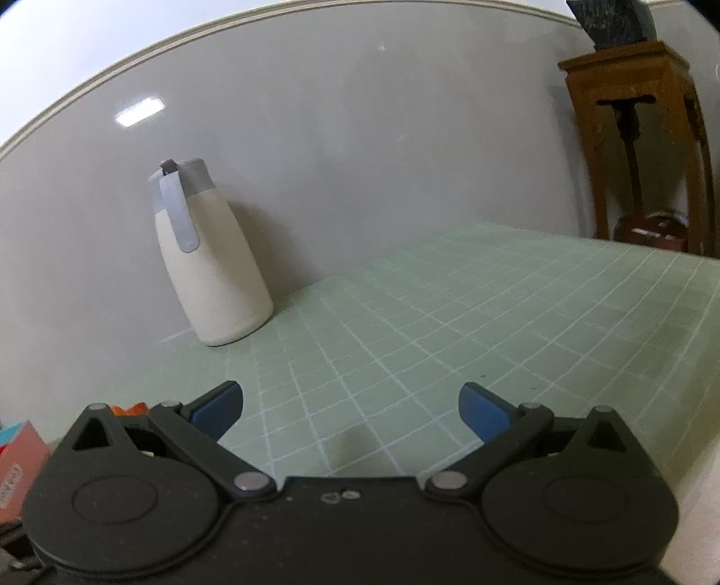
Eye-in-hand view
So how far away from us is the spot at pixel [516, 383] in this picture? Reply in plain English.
Roughly 200 mm from the viewpoint.

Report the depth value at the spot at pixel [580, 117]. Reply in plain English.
Roughly 561 mm from the viewpoint.

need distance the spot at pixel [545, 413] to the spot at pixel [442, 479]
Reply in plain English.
I get 43 mm.

